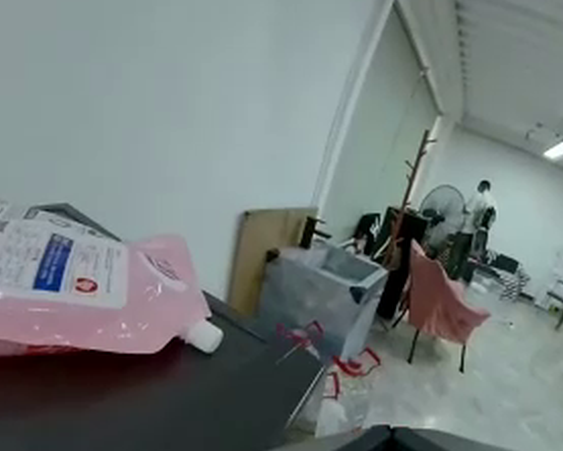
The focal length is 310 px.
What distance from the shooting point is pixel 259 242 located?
4.677ft

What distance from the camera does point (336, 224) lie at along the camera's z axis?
2.685 metres

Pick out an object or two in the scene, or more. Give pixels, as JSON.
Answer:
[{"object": "pouch", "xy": [17, 279]}]

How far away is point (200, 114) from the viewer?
94.3 cm

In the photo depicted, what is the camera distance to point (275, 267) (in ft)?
4.938

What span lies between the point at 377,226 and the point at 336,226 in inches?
40.21

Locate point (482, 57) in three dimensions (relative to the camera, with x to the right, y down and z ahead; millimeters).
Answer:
(1949, -1897, 2640)

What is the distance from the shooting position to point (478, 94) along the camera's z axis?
3.555 m

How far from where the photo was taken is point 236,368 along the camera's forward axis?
0.207 m

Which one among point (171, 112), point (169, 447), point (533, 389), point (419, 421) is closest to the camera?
point (169, 447)

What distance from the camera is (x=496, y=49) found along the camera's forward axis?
2342mm

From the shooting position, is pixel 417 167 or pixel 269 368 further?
pixel 417 167

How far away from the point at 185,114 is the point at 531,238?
202.71 inches

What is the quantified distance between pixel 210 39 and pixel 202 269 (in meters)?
0.751

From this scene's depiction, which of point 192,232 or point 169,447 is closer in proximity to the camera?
point 169,447

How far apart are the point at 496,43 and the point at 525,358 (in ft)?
10.559

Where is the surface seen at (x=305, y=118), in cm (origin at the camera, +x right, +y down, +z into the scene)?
(9.5, -48.5, 140.5)

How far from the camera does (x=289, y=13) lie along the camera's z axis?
40.90 inches
